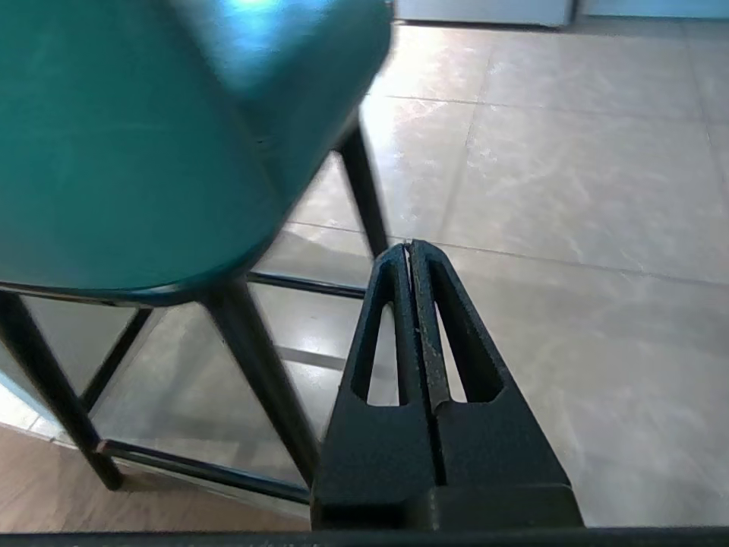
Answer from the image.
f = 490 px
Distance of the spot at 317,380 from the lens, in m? About 0.857m
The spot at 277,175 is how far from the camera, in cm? About 30.2cm
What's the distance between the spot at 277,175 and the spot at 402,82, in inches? About 53.2in
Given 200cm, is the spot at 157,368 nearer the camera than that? Yes
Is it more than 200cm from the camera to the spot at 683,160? No
